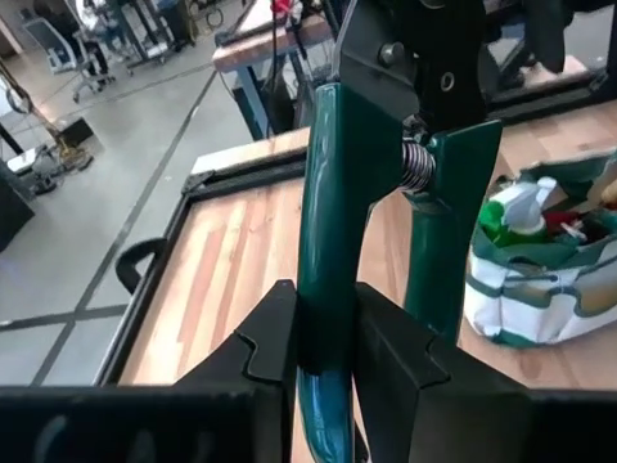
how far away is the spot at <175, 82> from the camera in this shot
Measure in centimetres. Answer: about 501.5 centimetres
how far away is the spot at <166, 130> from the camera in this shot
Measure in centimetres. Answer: about 407.2 centimetres
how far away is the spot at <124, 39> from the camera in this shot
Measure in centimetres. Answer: about 549.0 centimetres
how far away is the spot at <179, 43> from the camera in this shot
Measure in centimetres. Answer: about 565.6 centimetres
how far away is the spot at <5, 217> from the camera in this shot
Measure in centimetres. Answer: about 335.9 centimetres
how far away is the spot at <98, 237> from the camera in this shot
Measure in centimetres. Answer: about 284.7 centimetres
